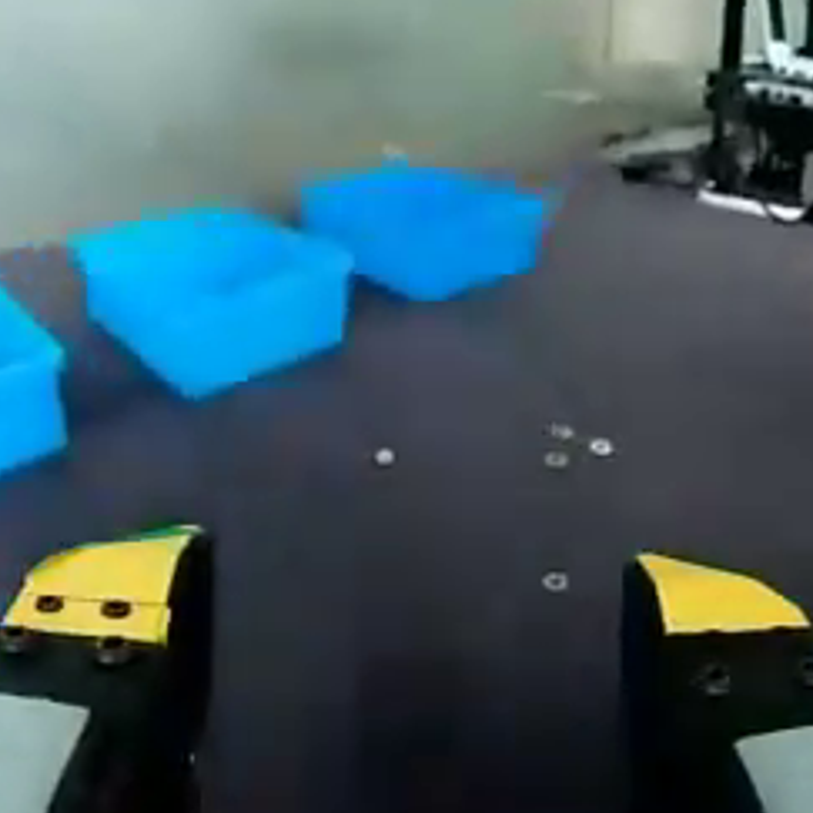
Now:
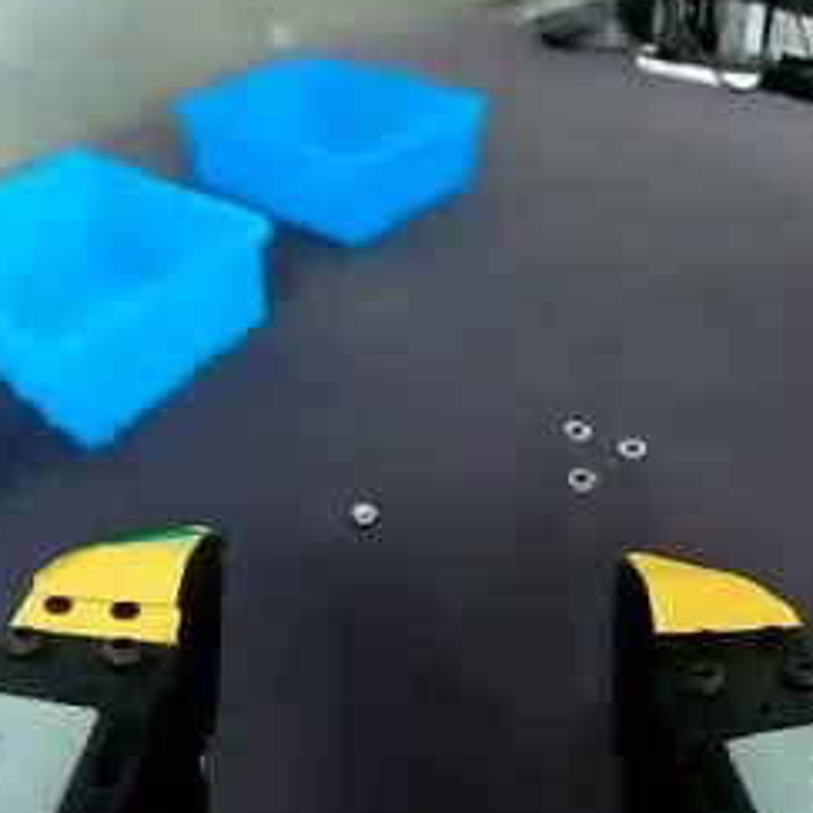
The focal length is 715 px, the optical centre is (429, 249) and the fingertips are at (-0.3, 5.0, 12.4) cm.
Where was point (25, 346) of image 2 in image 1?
[151, 317]
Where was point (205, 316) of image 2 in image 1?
[297, 321]
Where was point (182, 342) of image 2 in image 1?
[276, 337]
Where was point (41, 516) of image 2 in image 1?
[145, 439]
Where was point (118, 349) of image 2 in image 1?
[226, 328]
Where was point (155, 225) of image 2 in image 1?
[264, 256]
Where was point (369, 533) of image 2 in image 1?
[388, 475]
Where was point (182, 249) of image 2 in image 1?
[283, 267]
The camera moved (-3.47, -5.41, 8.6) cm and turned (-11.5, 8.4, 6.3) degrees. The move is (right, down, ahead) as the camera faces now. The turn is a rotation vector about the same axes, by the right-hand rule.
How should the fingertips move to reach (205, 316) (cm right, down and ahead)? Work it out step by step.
Match in image 1: (297, 321)
Lens distortion: small
Without the rotation = (297, 321) rotated by (11.5, -8.4, -6.3) degrees = (186, 198)
Disparity in y = 198 - 316 = -118 px
Pixels from centre = 198 - 249 = -51 px
Depth = (focal length * move down - pixels from centre * move ahead) / disparity = (715 * (-5.41) - (-51) * 8.6) / (-118) = (-3868.15 - (-438.6)) / (-118) = -3429.55 / (-118) = 29.1 cm
Right of the camera: about -9.5 cm
Down from the camera: about 2.8 cm
Offset = (right, down, depth) - fingertips = (-9.5, 2.8, 29.1) - (-0.3, 5.0, 12.4) = (-9.2, -2.2, 16.7) cm
Between the fingers? no
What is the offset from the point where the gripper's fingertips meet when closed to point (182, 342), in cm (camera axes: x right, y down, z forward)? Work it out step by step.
Match in image 1: (276, 337)
Lens distortion: small
Without the rotation = (276, 337) rotated by (11.5, -8.4, -6.3) degrees = (167, 216)
Disparity in y = 216 - 342 = -126 px
Pixels from centre = 216 - 249 = -33 px
Depth = (focal length * move down - pixels from centre * move ahead) / disparity = (715 * (-5.41) - (-33) * 8.6) / (-126) = (-3868.15 - (-283.8)) / (-126) = -3584.35 / (-126) = 28.4 cm
Right of the camera: about -10.4 cm
Down from the camera: about 3.9 cm
Offset = (right, down, depth) - fingertips = (-10.4, 3.9, 28.4) - (-0.3, 5.0, 12.4) = (-10.1, -1.1, 16.0) cm
Between the fingers? no
